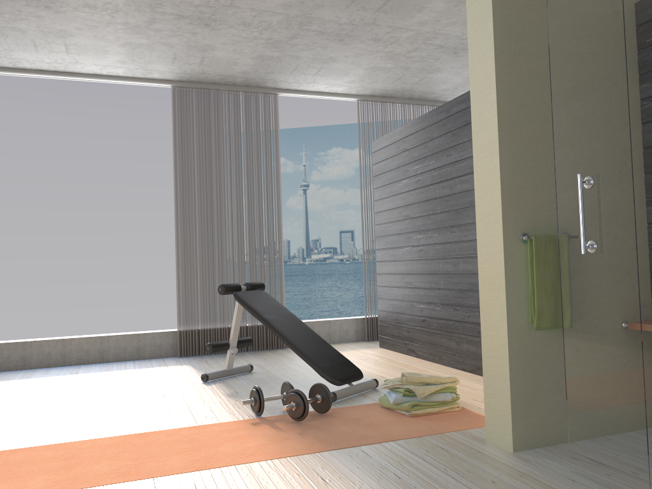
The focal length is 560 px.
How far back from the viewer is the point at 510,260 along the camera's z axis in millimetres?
2554

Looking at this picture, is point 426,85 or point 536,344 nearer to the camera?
point 536,344

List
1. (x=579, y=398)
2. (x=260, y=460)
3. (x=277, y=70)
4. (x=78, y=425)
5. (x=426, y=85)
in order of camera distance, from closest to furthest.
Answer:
(x=579, y=398) → (x=260, y=460) → (x=78, y=425) → (x=277, y=70) → (x=426, y=85)

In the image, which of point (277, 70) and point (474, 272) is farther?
point (277, 70)

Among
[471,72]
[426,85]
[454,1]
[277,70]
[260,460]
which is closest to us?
[260,460]

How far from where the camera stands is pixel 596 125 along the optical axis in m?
2.07

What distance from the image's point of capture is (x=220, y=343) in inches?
173

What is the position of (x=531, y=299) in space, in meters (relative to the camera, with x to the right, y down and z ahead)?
(0.93, 0.25, 2.55)

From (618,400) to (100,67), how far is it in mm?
4990

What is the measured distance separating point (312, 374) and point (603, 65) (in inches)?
125

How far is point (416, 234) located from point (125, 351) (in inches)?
119

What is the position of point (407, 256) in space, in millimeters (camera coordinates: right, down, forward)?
(757, 115, 5221)

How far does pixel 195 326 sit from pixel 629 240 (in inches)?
176

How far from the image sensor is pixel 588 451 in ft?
7.00

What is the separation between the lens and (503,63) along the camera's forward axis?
2.59m

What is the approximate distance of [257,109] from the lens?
599 centimetres

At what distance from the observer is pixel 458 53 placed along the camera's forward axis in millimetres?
5194

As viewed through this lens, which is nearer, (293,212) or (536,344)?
(536,344)

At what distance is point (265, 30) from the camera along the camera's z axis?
4535 mm

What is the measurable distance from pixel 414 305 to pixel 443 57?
7.64ft

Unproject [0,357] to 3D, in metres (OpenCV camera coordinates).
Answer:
(-2.96, 1.03, 5.13)

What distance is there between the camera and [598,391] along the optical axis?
6.84 feet

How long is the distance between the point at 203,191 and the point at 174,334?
57.8 inches
